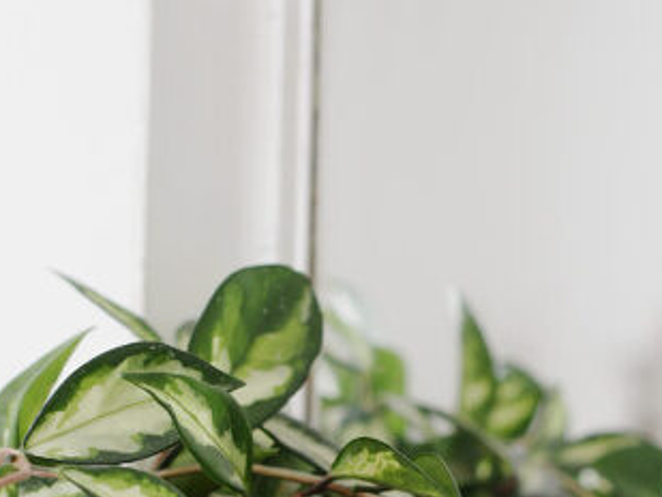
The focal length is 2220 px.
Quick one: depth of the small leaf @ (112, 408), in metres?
0.675 m.
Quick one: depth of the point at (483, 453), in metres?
0.917 m.
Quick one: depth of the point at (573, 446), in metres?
0.915 m.
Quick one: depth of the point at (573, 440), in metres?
0.935 m.
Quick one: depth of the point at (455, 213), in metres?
0.961 m.
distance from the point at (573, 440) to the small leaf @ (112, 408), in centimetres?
30.6 cm.
